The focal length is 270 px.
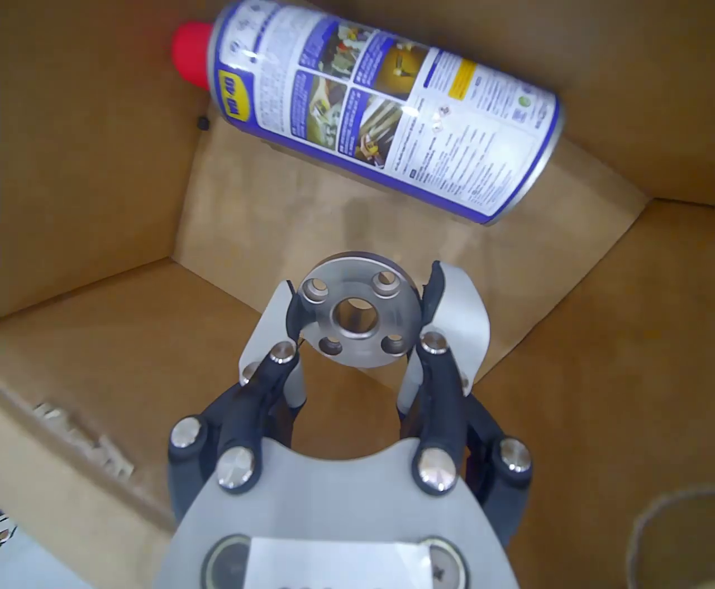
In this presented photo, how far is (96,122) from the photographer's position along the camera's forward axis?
4.98 inches

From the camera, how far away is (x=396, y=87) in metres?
0.11

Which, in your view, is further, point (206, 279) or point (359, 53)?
point (206, 279)

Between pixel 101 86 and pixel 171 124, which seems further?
pixel 171 124

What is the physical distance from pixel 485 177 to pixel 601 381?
120 mm

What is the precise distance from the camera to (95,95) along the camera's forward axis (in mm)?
118

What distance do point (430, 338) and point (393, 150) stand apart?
0.08 metres

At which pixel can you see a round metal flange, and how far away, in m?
(357, 291), 0.111 m

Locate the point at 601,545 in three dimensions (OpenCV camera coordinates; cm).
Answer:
(9.9, 10.2, 8.6)

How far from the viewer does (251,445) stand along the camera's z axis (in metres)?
0.06

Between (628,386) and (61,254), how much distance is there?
1.016 feet

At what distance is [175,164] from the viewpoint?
19.1 centimetres

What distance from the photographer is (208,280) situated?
0.24m

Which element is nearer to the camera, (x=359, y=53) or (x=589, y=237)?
(x=359, y=53)

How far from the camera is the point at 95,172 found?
14.1 centimetres

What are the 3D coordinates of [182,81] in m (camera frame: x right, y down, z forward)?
(-0.103, -0.126, 0.157)

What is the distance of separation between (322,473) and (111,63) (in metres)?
0.19

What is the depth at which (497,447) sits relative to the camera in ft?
0.22

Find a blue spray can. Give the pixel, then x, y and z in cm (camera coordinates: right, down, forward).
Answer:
(386, 109), at (1.6, -7.3, 11.0)
